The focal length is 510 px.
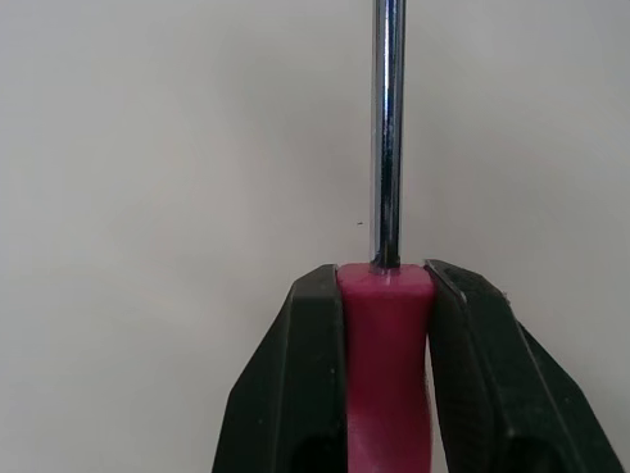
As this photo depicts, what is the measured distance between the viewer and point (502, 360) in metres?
0.064

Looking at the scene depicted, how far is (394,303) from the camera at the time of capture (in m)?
0.084

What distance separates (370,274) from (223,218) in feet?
0.213

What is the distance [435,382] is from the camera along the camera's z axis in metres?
0.086

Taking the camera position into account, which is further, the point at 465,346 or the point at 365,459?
the point at 365,459

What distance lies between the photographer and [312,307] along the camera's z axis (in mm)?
75

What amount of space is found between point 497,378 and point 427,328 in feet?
0.087

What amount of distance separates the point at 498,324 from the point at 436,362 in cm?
1.9

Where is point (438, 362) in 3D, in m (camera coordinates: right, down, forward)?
(0.021, 0.021, 0.084)

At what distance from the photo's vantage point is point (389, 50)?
82 mm

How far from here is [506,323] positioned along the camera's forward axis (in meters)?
0.069

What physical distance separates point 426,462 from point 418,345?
0.024 metres

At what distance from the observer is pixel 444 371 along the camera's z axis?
0.080m

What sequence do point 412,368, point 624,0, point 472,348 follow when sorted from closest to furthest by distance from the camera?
1. point 472,348
2. point 412,368
3. point 624,0

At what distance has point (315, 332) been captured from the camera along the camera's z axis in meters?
0.070

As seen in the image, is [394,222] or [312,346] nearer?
[312,346]

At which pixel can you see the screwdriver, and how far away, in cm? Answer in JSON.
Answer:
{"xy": [386, 114], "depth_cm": 8.5}

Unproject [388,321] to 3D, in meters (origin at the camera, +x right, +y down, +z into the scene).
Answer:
(0.012, 0.014, 0.084)
